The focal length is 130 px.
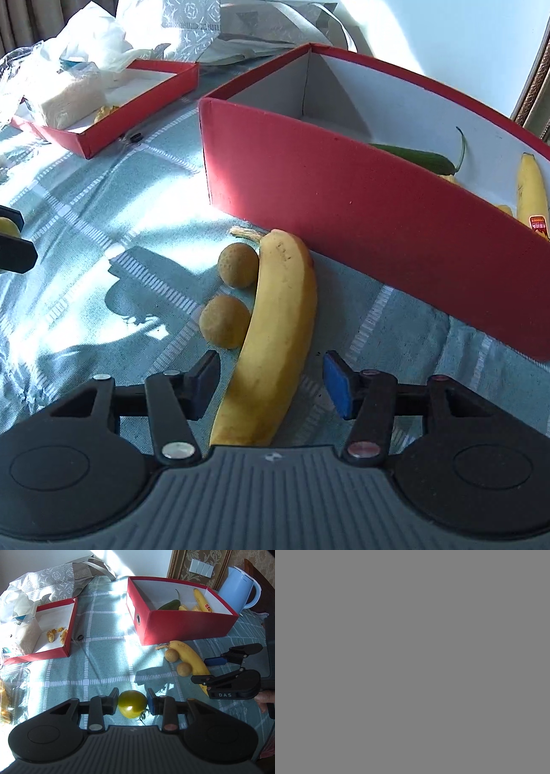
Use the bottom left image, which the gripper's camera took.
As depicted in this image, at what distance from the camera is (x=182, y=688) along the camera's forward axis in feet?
0.787

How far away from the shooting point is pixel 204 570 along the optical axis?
55.2cm

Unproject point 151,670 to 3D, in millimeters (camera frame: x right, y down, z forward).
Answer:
(36, 22, 257)

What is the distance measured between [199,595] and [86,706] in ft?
1.497

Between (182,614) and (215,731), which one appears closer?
(215,731)

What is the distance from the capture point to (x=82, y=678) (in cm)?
23.3

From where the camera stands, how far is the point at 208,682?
187 mm

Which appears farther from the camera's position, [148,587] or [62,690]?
[148,587]

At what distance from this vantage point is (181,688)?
24.0 cm

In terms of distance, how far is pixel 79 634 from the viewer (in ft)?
0.953

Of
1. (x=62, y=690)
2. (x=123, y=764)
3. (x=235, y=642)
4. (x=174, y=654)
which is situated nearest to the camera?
(x=123, y=764)

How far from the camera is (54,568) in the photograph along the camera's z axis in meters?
0.263

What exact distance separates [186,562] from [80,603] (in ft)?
2.016

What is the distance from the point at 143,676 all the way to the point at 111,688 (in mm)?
66

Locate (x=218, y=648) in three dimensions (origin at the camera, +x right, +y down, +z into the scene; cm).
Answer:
(25.1, -3.2, 31.6)

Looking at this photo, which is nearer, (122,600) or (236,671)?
(236,671)

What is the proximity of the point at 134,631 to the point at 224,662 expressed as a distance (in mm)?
218

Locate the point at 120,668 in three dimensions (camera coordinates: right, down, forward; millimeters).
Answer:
(-24, 18, 250)

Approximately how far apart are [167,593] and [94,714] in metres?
0.416

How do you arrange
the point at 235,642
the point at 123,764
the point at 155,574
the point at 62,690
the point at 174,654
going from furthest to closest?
the point at 155,574 → the point at 235,642 → the point at 174,654 → the point at 62,690 → the point at 123,764

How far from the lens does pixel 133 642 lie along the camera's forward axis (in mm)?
290

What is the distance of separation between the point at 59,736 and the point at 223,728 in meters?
0.086

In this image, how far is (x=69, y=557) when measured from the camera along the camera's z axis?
0.479 metres
